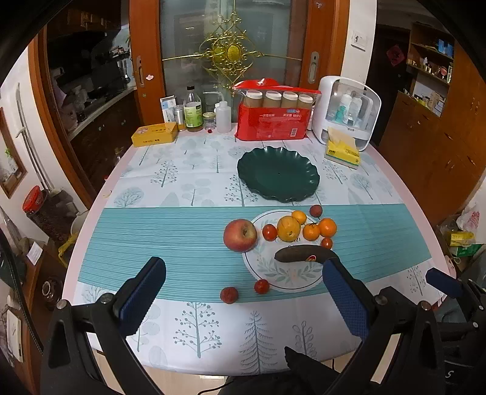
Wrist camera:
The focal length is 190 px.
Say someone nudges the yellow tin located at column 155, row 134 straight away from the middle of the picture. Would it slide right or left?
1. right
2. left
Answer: 2. left
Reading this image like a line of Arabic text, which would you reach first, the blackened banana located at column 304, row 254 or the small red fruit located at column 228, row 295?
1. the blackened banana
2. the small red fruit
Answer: 1. the blackened banana
